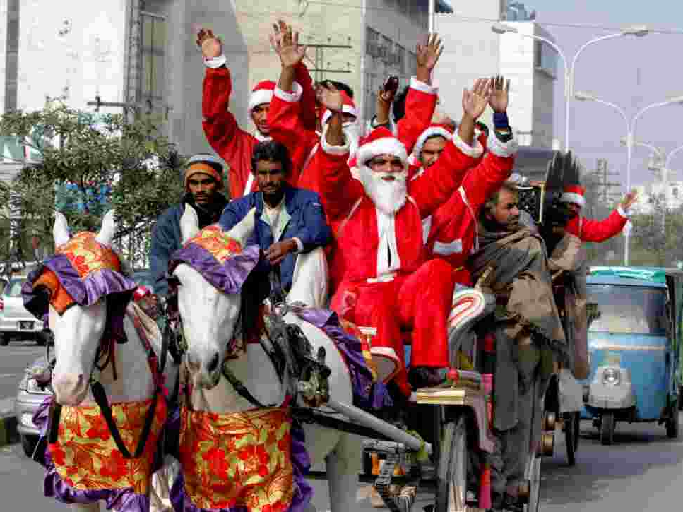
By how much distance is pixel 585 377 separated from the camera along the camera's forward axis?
1328 cm

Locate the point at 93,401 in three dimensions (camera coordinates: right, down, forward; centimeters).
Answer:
(-99, 58, 614)

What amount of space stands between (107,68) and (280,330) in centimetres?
5117

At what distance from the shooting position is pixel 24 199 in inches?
611

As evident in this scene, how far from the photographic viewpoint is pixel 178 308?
5960mm

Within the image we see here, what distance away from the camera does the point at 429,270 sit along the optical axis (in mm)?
8115

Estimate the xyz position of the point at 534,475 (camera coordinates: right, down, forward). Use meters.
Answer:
(1.32, 1.51, 10.53)

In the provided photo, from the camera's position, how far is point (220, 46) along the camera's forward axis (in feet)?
31.8

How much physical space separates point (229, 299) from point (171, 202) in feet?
39.0

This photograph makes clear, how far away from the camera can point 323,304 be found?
26.0 feet

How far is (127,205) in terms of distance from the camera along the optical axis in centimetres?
1700

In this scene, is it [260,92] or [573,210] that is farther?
[573,210]

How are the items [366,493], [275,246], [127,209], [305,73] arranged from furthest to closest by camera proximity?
[127,209] > [366,493] > [305,73] > [275,246]

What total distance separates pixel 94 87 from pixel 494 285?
47.7 m

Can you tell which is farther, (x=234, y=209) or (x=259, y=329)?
(x=234, y=209)

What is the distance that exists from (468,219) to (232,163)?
1566 mm

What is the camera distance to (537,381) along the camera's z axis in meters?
10.7

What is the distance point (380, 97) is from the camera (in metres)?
10.6

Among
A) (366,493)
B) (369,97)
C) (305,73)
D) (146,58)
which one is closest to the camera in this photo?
(305,73)

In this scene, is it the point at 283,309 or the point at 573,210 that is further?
the point at 573,210

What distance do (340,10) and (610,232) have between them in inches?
2238

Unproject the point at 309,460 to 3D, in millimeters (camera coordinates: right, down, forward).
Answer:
(-136, 871, 6563)

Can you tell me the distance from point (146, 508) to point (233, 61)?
214 ft
